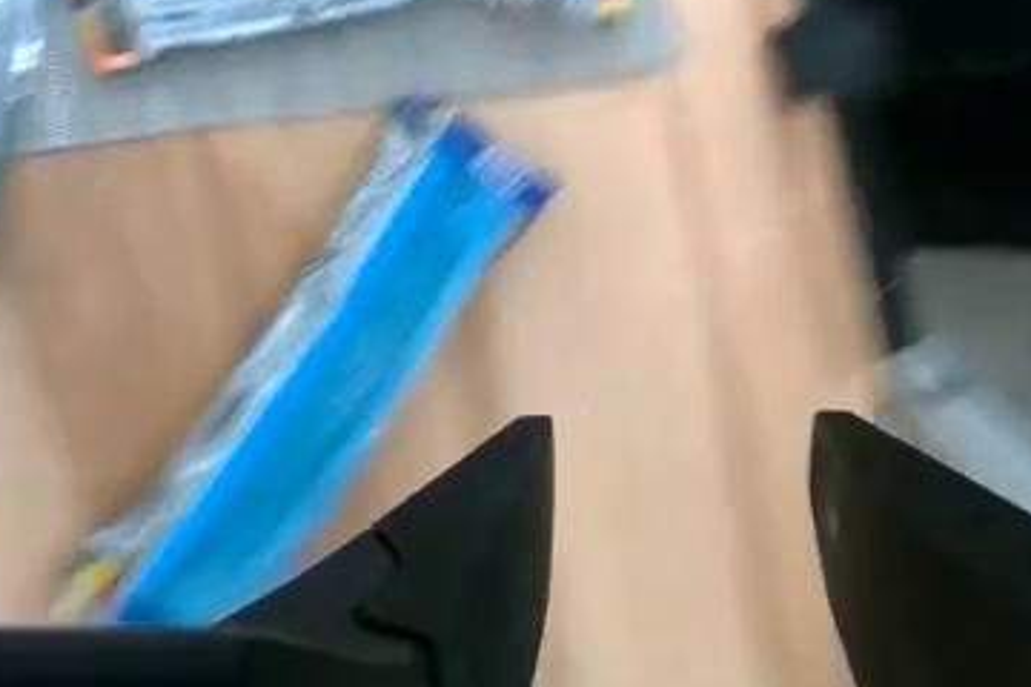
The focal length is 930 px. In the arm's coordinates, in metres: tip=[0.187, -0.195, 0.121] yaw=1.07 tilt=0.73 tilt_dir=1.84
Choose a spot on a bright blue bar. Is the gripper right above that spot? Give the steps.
Bright blue bar: at (316, 393)
Where the gripper would land: (376, 443)
Error right in the picture ≈ -0.014 m
Error up in the picture ≈ 0.011 m
Picture right, in the arm's axes = (cos(yaw), sin(yaw)) = (cos(1.07), sin(1.07)) = (0.480, 0.877)
Picture up, in the arm's axes = (-sin(yaw), cos(yaw)) = (-0.877, 0.480)
Move = error right × picture right + error up × picture up = -0.014 × (0.480, 0.877) + 0.011 × (-0.877, 0.480) = (-0.016, -0.007) m
Target = tip + move = (0.187, -0.195) + (-0.016, -0.007) = (0.171, -0.202) m
Length of the move = √((-0.016)² + (-0.007)²) = 0.017 m
Lined up (within 0.02 m)? 0.017 < 0.02, so yes
